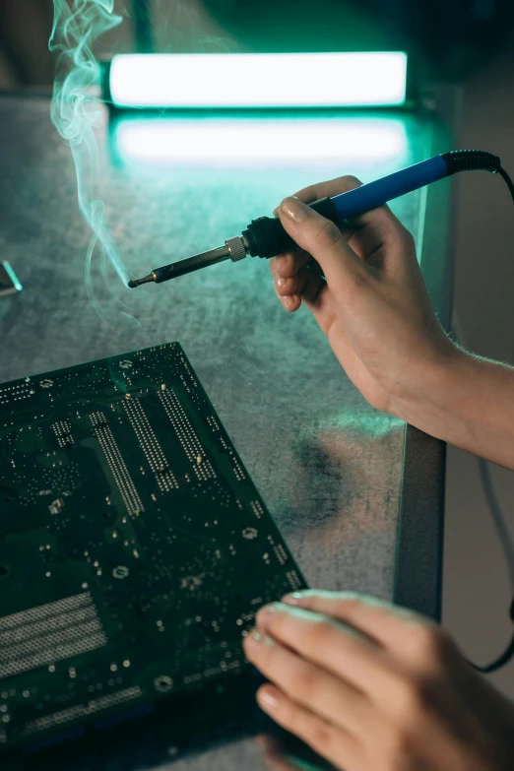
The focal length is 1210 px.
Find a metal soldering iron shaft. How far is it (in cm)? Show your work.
Location: (184, 266)
Edge pixels: (128, 285), (229, 251)
Apparent span = √((229 - 128)² + (285 - 251)²) = 107 px
Actual span ≈ 6.8 cm
Distance = focal length · actual span / apparent span = 1210 · 6.8 / 107 = 76.9 cm
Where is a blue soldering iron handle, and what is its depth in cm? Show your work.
Location: (346, 205)
Edge pixels: (247, 244), (448, 163)
Apparent span = √((448 - 247)² + (244 - 163)²) = 217 px
Actual span ≈ 14.1 cm
Distance = focal length · actual span / apparent span = 1210 · 14.1 / 217 = 78.6 cm
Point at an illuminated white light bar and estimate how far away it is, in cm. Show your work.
Location: (258, 78)
Edge pixels: (110, 81), (406, 78)
Apparent span = √((406 - 110)² + (81 - 78)²) = 296 px
Actual span ≈ 25.4 cm
Distance = focal length · actual span / apparent span = 1210 · 25.4 / 296 = 103.8 cm
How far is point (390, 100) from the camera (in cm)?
105.5
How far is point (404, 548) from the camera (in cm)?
68.9
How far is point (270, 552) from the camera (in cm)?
65.3
